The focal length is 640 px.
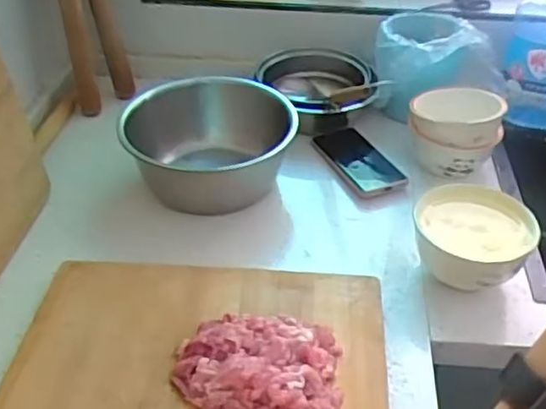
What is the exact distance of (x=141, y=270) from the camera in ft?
2.331

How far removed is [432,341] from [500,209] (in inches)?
7.39

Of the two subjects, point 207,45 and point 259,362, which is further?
point 207,45

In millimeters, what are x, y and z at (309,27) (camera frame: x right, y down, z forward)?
(57, -278, 996)

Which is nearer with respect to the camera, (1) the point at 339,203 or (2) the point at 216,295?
(2) the point at 216,295

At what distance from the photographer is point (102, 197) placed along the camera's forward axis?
849mm

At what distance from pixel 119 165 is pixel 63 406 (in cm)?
37.7

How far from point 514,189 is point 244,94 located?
0.424 metres

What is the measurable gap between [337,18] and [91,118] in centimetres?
40.6

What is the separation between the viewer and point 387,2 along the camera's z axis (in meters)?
0.998

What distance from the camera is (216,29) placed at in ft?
3.324

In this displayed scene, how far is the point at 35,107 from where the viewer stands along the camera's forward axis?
959 millimetres

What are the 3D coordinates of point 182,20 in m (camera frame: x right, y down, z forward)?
(-0.141, -0.288, 1.004)

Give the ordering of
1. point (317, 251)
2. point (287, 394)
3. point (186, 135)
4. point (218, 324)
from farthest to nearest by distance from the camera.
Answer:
point (186, 135)
point (317, 251)
point (218, 324)
point (287, 394)

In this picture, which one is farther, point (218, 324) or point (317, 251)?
point (317, 251)

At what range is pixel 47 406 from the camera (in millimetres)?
586

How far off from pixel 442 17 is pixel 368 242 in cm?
40.3

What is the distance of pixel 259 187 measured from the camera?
824mm

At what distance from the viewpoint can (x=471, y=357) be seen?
0.690 m

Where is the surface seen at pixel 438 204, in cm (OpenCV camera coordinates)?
(20.2, 0.1, 76.4)

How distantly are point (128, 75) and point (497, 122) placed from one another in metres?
0.591

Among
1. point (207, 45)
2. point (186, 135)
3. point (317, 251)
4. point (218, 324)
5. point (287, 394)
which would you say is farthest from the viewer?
point (207, 45)

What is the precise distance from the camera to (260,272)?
0.712 m
